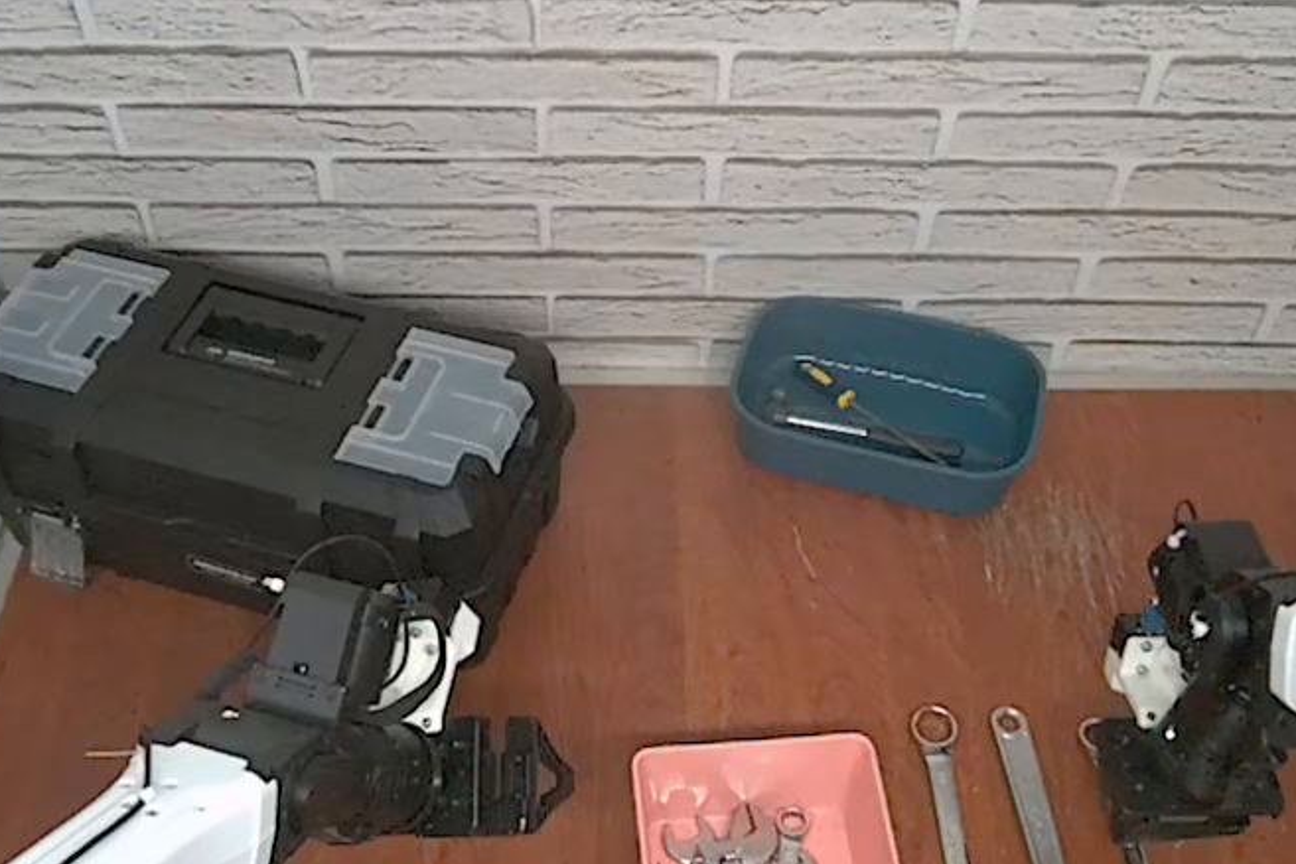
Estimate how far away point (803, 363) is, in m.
1.223
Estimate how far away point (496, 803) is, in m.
0.800
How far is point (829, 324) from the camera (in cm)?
118.9
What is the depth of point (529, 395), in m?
0.983
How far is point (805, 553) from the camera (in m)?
1.120
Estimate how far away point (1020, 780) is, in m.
0.984
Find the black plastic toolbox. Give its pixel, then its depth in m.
(330, 442), 0.942 m
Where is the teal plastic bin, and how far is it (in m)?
(894, 403), 1.210 m
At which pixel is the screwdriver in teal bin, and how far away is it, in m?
(851, 399), 1.203 m
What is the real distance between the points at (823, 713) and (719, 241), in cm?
39.7
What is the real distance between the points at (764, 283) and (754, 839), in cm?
48.3
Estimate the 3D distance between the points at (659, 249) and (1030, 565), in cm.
38.7
